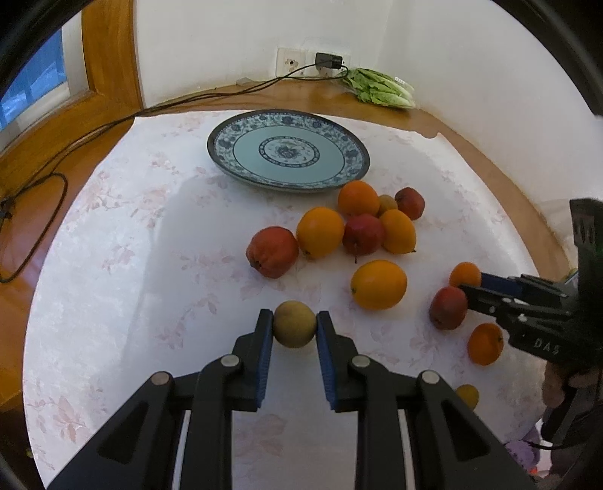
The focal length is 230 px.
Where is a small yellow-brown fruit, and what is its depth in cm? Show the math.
Pixel: (295, 332)
Edge pixels: (294, 300), (294, 348)
Size in pixels = 348 - 300 = 48 px
True size ≈ 2.5 cm
Distance from the camera = focal length × true size / size in pixels = 230 × 2.5 / 48 = 12.0 cm
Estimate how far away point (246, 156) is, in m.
0.222
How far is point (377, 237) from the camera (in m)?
0.160
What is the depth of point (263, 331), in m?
0.099
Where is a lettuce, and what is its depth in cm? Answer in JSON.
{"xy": [381, 91], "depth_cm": 42.3}
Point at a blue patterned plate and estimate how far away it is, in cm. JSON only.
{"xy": [288, 153], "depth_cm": 23.5}
